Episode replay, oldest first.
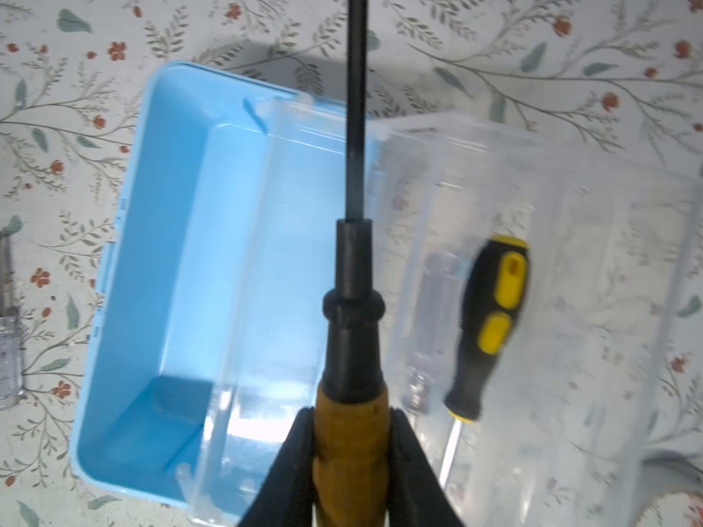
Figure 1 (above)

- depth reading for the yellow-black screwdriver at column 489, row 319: 13 centimeters.
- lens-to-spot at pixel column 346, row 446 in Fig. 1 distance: 7 centimeters.
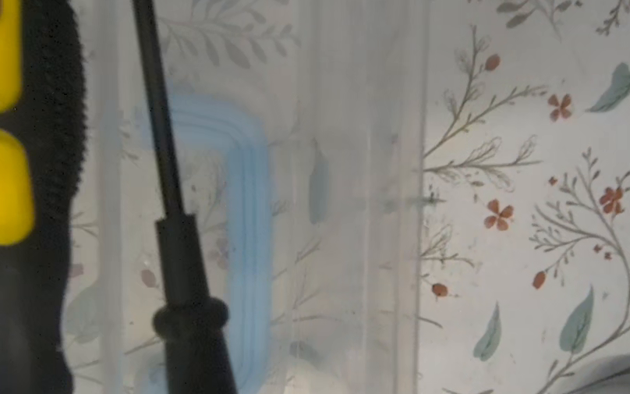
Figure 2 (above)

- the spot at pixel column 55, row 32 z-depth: 9 centimeters.
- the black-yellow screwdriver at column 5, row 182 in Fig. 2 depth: 9 centimeters.
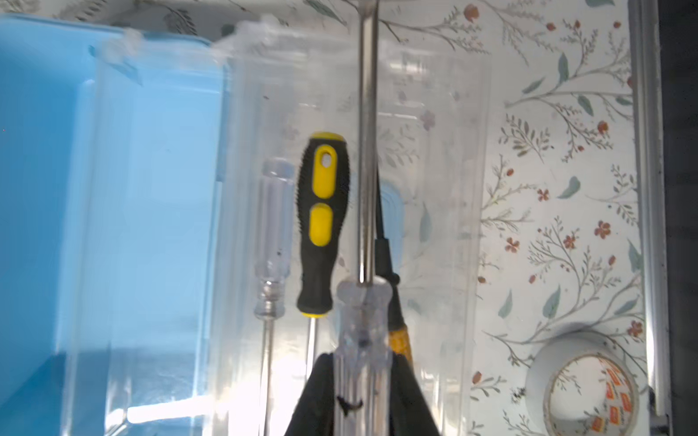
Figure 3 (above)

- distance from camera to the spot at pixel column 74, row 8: 26 centimeters.
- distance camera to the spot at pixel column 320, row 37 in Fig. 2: 23 centimeters.
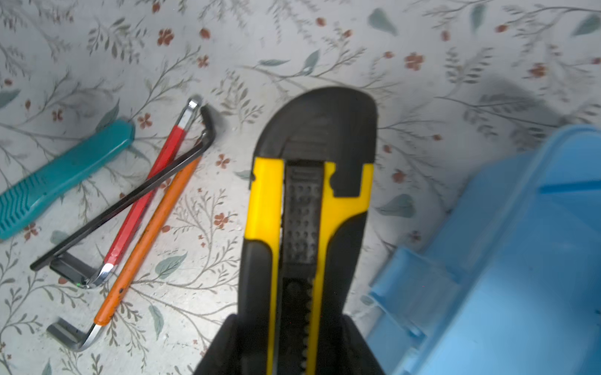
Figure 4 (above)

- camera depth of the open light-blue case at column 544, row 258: 21 centimeters.
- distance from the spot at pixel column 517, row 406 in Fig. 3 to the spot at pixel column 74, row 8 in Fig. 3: 52 centimeters.
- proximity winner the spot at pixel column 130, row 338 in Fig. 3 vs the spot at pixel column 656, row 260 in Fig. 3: The spot at pixel column 130, row 338 in Fig. 3.
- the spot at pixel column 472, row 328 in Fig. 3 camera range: 28 centimeters.
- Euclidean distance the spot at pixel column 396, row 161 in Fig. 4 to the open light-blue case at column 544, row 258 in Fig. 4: 14 centimeters.
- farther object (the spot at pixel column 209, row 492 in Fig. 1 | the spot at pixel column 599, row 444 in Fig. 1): The spot at pixel column 599, row 444 in Fig. 1.
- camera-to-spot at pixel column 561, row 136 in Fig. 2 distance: 26 centimeters.
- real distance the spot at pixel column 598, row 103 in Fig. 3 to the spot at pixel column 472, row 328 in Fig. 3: 24 centimeters.
